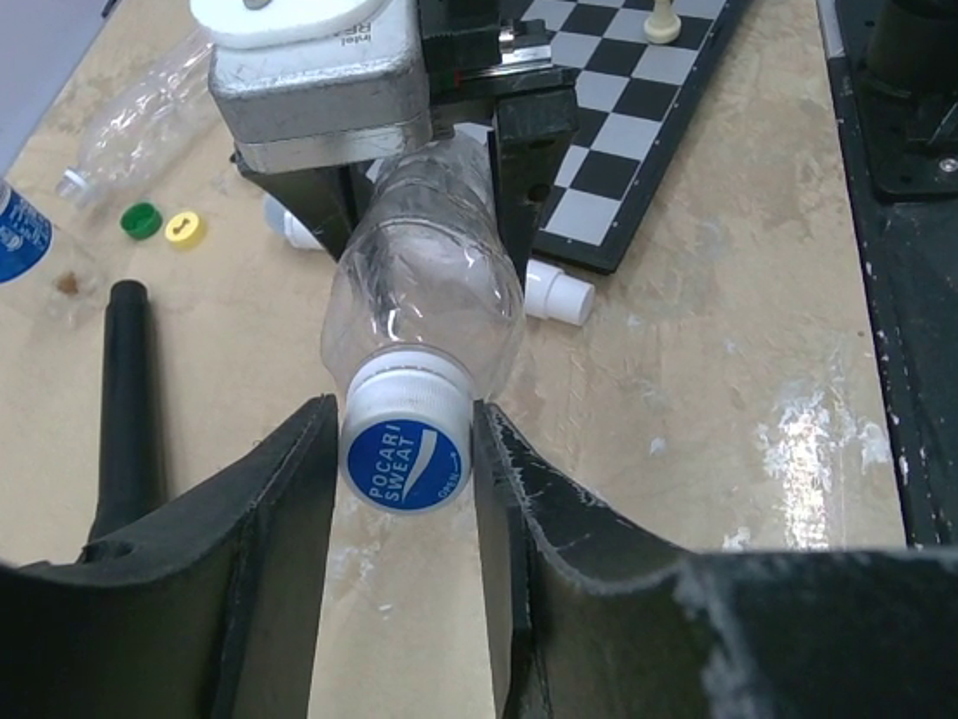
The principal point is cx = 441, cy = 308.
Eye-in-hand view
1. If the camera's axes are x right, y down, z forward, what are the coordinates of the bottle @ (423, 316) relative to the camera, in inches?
(-0.2, 0.1, 6.7)
